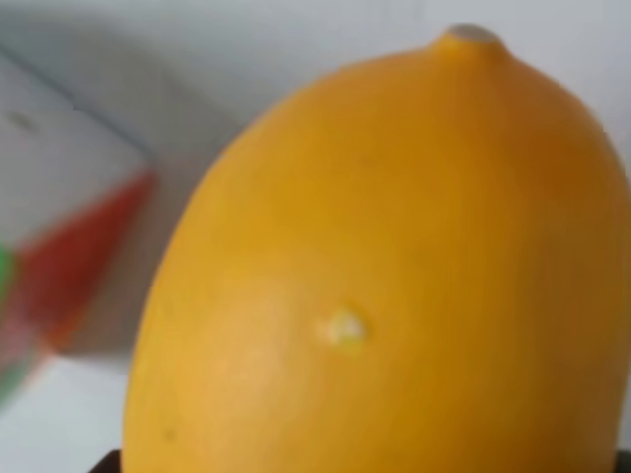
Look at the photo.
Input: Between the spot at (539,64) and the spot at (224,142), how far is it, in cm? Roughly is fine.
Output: 6 centimeters
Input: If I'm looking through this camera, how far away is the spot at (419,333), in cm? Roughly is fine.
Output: 7 centimeters
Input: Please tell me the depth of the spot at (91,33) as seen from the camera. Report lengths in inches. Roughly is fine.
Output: 6 inches
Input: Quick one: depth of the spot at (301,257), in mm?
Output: 76 millimeters
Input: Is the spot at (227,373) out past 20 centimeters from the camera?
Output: No
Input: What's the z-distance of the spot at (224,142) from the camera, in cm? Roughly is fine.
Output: 16 centimeters
